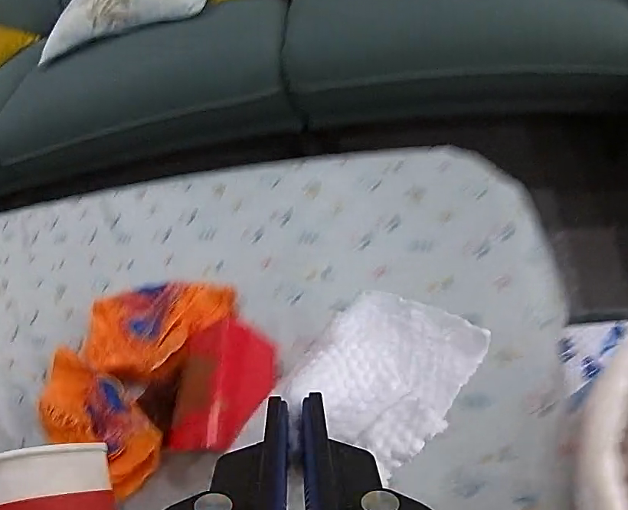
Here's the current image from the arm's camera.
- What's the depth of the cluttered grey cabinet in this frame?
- This image doesn't seem to have a cluttered grey cabinet in it.
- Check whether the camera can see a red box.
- Yes.
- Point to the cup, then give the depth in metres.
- (40,508), 0.139 meters
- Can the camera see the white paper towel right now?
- Yes.
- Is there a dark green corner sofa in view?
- Yes.
